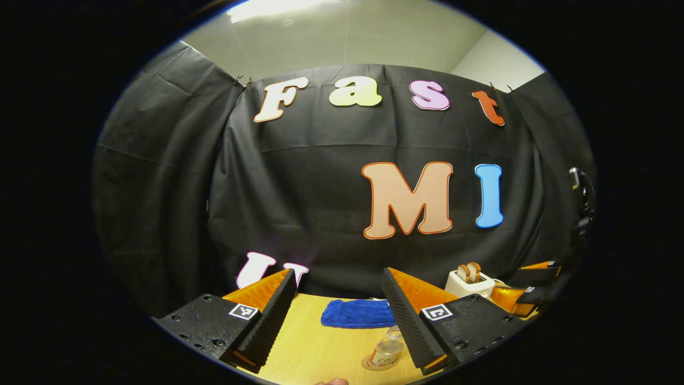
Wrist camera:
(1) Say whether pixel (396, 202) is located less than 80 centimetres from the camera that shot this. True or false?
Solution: True.
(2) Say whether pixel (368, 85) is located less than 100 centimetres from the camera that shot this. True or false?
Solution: True.
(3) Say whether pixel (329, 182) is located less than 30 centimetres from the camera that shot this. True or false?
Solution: False.
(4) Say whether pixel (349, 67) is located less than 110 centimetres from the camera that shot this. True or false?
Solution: True.
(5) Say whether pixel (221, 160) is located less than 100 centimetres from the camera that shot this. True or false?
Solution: True.
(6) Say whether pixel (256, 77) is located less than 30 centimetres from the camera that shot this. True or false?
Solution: False.
